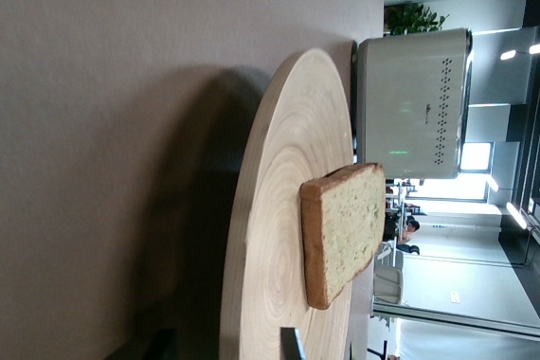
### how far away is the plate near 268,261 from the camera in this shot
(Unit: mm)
About 233 millimeters

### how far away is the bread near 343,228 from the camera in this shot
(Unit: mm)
About 311 millimeters

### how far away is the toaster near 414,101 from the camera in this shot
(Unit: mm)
About 597 millimeters

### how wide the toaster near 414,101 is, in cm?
About 17.2 centimeters

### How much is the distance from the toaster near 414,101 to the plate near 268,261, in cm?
About 49.1 centimeters

